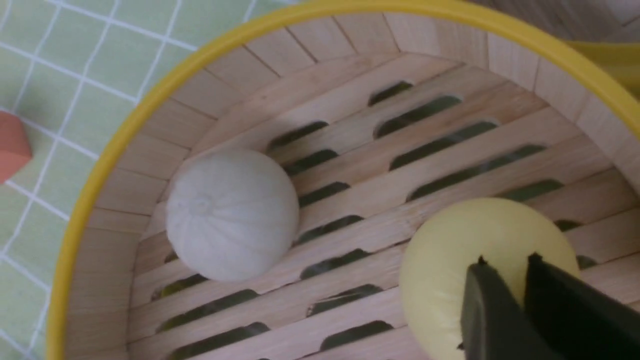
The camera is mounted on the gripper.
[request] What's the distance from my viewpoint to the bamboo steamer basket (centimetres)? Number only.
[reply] 18.1
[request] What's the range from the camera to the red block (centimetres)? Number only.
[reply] 28.5
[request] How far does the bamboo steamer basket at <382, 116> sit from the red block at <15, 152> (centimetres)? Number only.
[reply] 24.1
